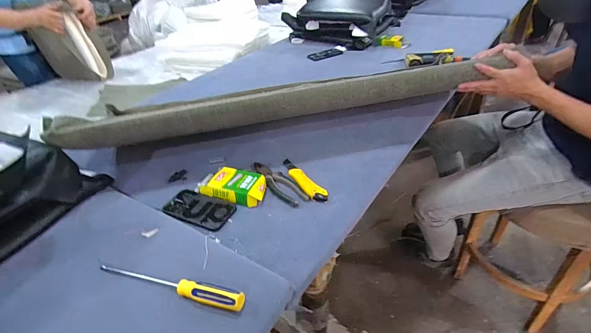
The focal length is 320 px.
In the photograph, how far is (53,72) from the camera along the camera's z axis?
211.7 centimetres

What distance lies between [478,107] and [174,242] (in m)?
2.057

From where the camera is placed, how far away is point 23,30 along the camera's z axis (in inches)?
75.08

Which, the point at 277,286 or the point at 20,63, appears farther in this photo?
the point at 20,63

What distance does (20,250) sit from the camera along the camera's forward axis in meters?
0.647

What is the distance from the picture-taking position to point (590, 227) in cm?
91.2

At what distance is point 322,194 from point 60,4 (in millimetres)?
1871

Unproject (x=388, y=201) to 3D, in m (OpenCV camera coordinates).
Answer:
(0.477, 0.181, 1.644)

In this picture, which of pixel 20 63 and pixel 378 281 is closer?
pixel 378 281

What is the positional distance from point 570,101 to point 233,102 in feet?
2.630

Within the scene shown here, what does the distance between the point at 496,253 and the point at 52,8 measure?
2.517m

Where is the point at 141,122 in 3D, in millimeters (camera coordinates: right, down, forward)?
(-351, -101, 730)

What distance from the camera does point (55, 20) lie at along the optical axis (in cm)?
170.9

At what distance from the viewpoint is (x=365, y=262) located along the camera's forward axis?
133.3 cm

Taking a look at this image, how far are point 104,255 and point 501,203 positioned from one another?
984mm

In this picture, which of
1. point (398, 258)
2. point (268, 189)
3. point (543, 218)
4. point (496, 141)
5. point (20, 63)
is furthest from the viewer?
point (20, 63)

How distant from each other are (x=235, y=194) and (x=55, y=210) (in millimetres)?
394

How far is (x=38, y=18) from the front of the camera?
168.8 cm

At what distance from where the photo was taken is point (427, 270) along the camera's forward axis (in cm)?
135.1

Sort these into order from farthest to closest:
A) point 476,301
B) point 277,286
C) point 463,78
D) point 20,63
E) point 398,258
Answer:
point 20,63, point 398,258, point 476,301, point 463,78, point 277,286

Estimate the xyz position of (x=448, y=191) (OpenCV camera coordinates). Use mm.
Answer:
(459, 75, 960)

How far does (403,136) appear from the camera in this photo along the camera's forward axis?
0.908 metres

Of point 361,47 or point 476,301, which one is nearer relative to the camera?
point 476,301
